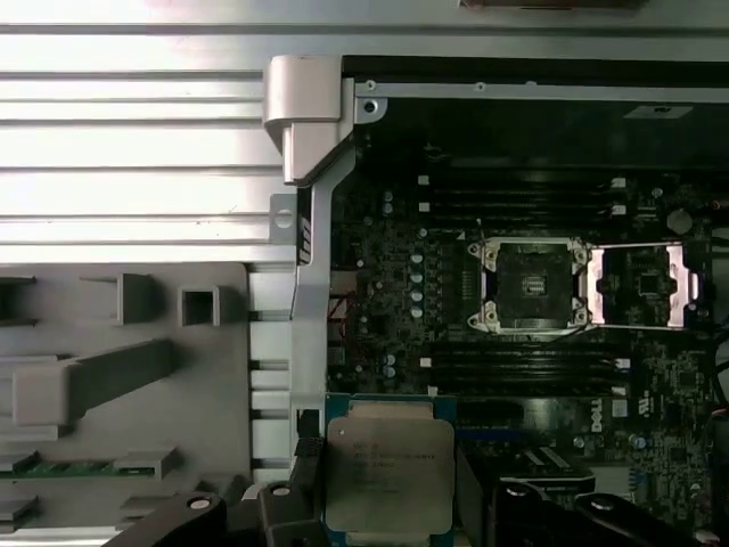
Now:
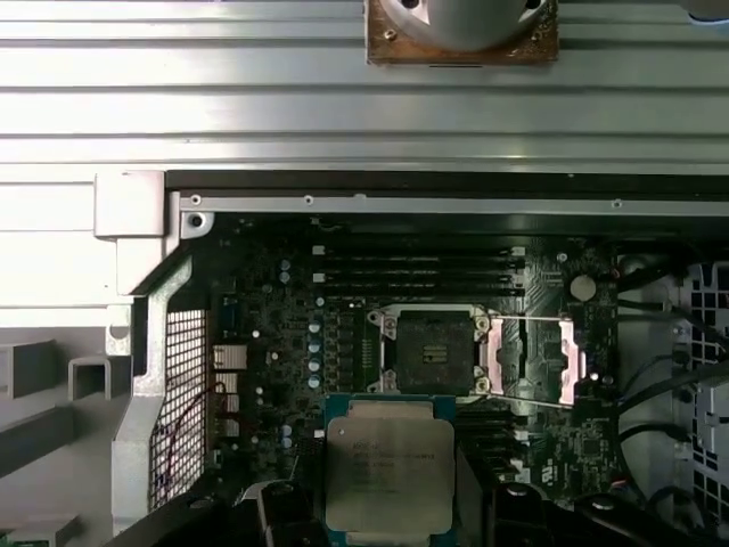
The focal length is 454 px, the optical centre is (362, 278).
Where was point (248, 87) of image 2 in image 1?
[342, 27]
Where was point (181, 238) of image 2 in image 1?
[355, 123]
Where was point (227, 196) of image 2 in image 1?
[400, 82]
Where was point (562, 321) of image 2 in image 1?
[670, 246]
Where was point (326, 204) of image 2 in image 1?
[497, 91]
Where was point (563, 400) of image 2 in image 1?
[672, 323]
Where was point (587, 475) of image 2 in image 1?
[683, 407]
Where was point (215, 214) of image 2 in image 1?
[389, 100]
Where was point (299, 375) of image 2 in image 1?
[400, 306]
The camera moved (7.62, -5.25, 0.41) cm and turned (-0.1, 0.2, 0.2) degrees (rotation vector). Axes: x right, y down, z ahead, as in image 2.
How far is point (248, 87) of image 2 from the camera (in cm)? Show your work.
Same point in image 1: (342, 27)
Lens distortion: small
With the camera's turn undone = (342, 27) rotated by (0.1, -0.2, -0.2) degrees = (340, 26)
Shift in x = 340 - 248 = 92 px
Pixels from centre = 340 - 362 = -22 px
Depth = (focal length * move right - pixels from centre * move ahead) / shift = (454 * 7.62 - (-22) * 0.41) / 92 = (3459.48 - (-9.02)) / 92 = 3468.5 / 92 = 37.7 cm
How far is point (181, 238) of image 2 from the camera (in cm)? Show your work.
Same point in image 1: (355, 123)
Lens distortion: small
With the camera's turn undone = (355, 123) rotated by (0.1, -0.2, -0.2) degrees = (353, 122)
Shift in x = 353 - 181 = 172 px
Pixels from centre = 353 - 362 = -9 px
Depth = (focal length * move right - pixels from centre * move ahead) / shift = (454 * 7.62 - (-9) * 0.41) / 172 = (3459.48 - (-3.69)) / 172 = 3463.17 / 172 = 20.1 cm
